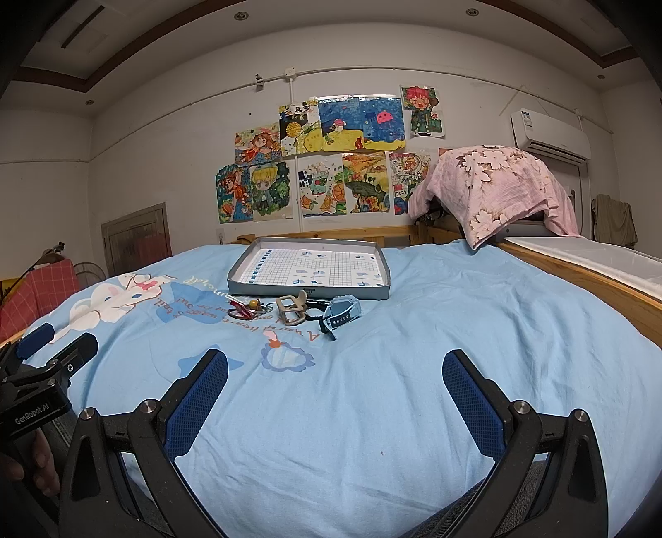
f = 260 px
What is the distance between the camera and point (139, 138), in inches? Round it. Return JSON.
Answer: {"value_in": 55}
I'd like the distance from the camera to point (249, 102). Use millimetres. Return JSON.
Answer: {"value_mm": 1308}
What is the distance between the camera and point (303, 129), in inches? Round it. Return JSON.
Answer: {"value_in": 53}
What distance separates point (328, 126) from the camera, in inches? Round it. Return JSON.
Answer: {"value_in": 52}
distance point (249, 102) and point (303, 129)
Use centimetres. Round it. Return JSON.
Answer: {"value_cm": 44}
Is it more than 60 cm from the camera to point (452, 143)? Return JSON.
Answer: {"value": true}
